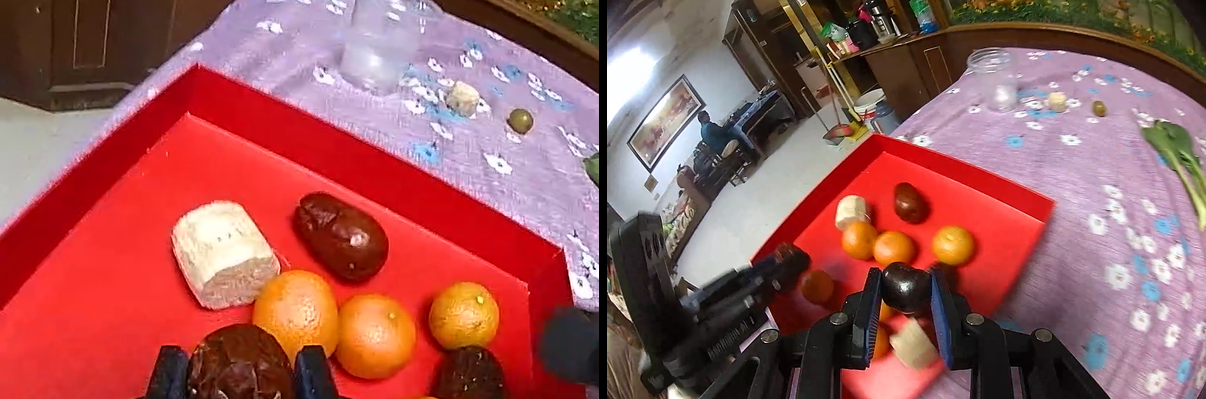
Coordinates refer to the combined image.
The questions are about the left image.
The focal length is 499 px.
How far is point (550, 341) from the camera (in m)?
0.123
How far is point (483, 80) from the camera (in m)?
0.498
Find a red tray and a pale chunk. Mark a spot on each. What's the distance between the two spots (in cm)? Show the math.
Red tray: at (18, 301), depth: about 16.9 cm
Pale chunk: at (224, 254), depth: about 17.6 cm
Difference in the image plane: about 7.8 cm
Depth difference = 17.6 - 16.9 = 0.7 cm
Straight-line distance = sqrt(difference in the image plane^2 + depth difference^2) = sqrt(7.8^2 + 0.7^2) = 7.8 cm
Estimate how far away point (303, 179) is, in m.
0.267
